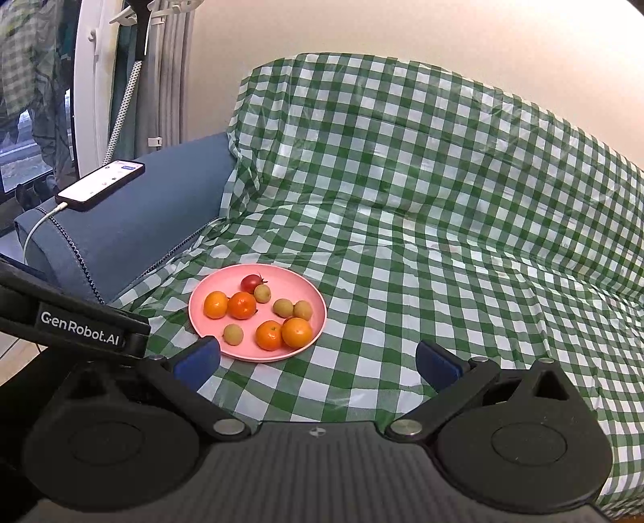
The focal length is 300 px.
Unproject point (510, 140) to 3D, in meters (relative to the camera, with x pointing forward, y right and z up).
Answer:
(0.629, 0.513, 0.345)

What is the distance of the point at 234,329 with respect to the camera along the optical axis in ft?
1.266

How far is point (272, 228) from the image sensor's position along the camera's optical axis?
0.660 m

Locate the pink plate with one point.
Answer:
(317, 322)

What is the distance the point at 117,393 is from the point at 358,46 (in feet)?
3.335

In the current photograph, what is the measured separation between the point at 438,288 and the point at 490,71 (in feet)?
2.321

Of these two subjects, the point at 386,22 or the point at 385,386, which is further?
the point at 386,22

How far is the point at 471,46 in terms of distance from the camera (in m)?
0.638

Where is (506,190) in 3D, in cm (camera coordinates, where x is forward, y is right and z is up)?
(68.1, 51.0, 21.3)

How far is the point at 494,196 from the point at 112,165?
2.886 ft

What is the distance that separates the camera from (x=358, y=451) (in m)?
0.050

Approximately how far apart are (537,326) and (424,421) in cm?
61.7

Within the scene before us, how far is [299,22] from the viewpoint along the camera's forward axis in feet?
2.450

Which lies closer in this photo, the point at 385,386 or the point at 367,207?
the point at 385,386

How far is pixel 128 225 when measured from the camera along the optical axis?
0.375 meters

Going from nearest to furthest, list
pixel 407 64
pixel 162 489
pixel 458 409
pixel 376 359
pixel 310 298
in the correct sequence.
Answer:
1. pixel 162 489
2. pixel 458 409
3. pixel 376 359
4. pixel 310 298
5. pixel 407 64

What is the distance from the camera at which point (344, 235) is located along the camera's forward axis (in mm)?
682

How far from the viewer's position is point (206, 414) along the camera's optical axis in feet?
0.201
